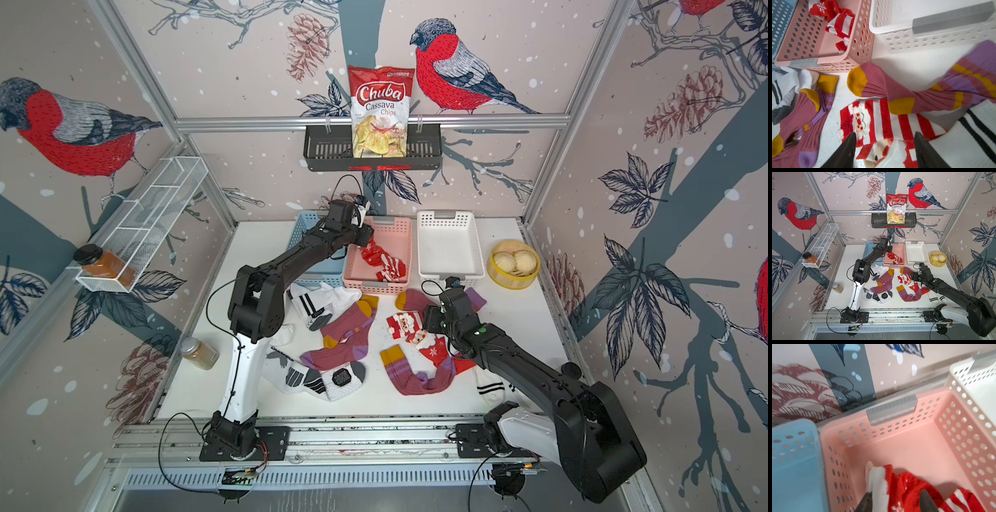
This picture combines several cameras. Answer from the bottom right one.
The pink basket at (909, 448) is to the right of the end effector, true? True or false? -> True.
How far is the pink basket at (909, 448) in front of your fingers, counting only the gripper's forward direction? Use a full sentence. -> The approach-axis offset between the TCP and the pink basket at (909, 448) is 13.0cm.
